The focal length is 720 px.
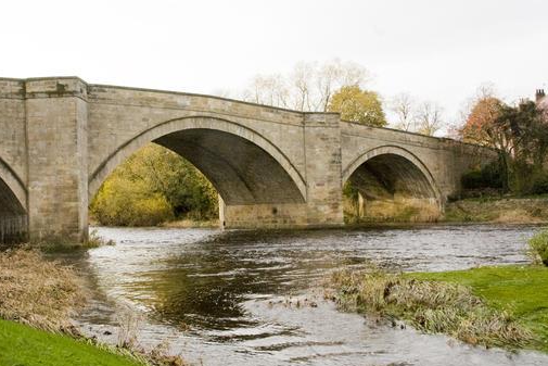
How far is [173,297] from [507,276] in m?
6.40

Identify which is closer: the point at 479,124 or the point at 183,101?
the point at 183,101

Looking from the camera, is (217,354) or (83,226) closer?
(217,354)

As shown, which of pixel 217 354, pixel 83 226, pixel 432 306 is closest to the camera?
pixel 217 354

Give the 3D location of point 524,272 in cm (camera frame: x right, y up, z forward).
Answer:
(471, -166, 1396)

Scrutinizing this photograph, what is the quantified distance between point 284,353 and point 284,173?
28406 mm

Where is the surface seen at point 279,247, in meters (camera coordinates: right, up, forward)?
(0.17, -2.29, 26.15)

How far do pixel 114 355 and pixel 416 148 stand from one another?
138ft

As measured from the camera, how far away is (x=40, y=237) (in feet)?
79.7

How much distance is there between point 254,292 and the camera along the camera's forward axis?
14.7m

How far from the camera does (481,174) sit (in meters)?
54.8

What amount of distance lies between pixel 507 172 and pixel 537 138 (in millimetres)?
3310

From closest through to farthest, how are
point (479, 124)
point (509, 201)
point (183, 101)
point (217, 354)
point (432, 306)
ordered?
point (217, 354), point (432, 306), point (183, 101), point (509, 201), point (479, 124)

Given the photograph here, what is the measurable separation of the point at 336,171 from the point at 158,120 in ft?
42.3

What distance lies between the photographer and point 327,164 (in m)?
39.0

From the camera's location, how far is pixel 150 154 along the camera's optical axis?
4779 centimetres

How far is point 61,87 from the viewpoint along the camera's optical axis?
24.7m

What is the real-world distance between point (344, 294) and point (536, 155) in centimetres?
4193

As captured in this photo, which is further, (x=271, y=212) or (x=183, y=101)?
(x=271, y=212)

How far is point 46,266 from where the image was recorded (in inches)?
578

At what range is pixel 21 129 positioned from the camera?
24.3 metres

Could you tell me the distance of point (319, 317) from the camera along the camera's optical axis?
1174 cm

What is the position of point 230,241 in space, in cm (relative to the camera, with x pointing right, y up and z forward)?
(-183, -242, 3012)
